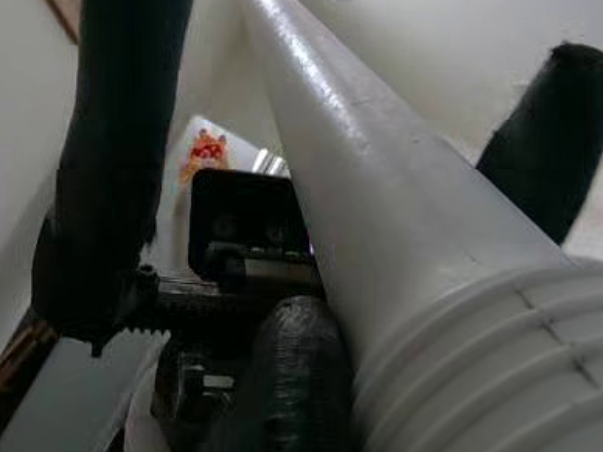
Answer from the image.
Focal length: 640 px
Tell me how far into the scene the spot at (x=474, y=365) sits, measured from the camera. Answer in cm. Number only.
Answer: 6.8
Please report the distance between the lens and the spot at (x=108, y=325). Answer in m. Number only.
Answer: 0.129
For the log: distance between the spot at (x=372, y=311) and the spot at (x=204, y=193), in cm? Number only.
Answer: 11.0
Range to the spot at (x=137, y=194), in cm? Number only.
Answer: 11.2
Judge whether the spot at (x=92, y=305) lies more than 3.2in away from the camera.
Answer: yep
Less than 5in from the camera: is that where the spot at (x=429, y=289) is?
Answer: yep
